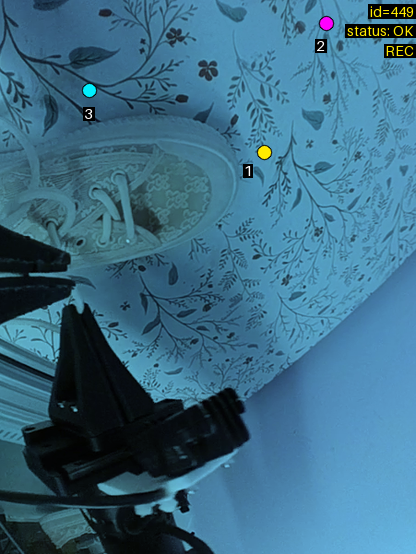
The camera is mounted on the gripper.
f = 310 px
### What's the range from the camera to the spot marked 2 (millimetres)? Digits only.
198

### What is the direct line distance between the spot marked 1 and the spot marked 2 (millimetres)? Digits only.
138

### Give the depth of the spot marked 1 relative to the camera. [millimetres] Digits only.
262

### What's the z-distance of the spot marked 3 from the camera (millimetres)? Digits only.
167

